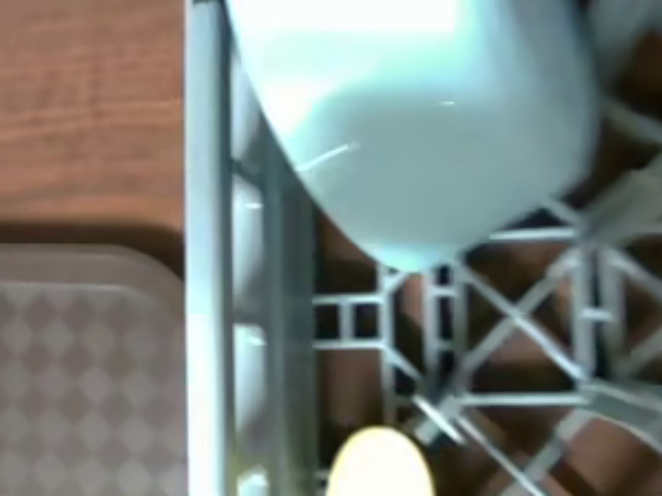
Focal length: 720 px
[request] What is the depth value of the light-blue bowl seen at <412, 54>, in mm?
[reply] I'd estimate 150 mm.
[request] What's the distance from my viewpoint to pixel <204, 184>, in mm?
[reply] I'd estimate 176 mm.
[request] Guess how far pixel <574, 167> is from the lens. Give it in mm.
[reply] Pixel <574, 167> sits about 182 mm away.
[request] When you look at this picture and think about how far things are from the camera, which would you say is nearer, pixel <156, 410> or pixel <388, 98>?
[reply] Pixel <388, 98> sits closer.
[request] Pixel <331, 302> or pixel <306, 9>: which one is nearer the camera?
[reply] It's pixel <306, 9>.
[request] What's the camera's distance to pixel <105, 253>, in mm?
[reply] Roughly 279 mm.
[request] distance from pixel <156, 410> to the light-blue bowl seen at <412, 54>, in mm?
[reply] Estimated: 180 mm.
